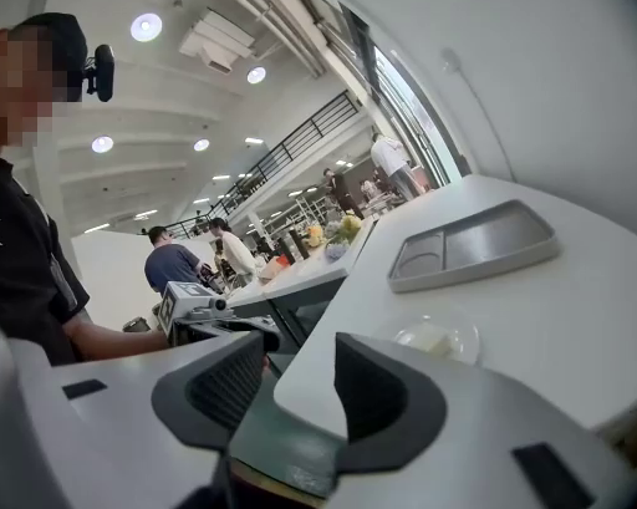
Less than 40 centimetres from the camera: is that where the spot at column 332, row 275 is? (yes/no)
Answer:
no
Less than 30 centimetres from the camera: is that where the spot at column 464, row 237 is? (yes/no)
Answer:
no
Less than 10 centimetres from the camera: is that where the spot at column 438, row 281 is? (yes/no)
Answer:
no
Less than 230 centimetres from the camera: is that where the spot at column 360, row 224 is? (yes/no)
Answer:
yes
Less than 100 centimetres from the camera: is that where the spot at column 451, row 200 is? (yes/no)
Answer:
yes
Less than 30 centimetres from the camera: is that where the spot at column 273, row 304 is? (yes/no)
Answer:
no
